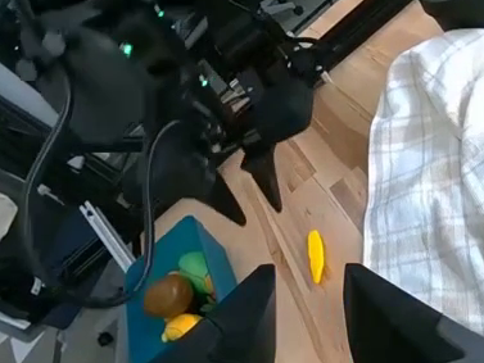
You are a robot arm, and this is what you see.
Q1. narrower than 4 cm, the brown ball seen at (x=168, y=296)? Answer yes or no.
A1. no

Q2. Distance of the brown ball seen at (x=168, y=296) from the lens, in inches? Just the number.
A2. 18.8

